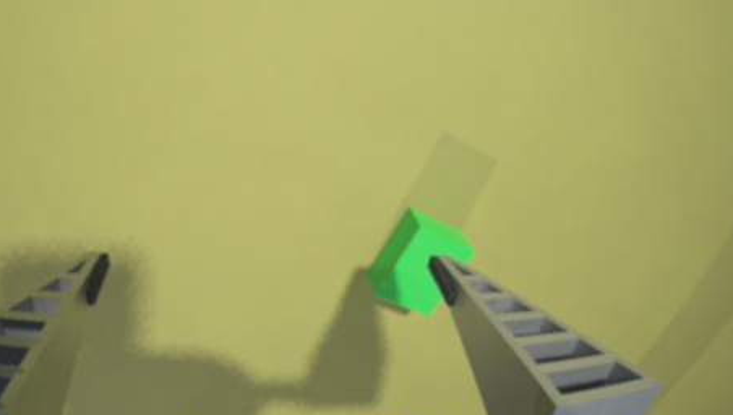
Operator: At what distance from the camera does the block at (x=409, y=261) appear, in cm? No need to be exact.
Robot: 20 cm
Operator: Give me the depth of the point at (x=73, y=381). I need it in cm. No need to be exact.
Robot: 22 cm
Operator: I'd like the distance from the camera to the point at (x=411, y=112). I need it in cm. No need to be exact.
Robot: 19 cm
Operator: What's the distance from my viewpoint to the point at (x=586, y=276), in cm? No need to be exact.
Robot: 25 cm
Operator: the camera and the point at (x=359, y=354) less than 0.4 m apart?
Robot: yes
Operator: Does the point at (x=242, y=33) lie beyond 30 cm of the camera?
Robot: no
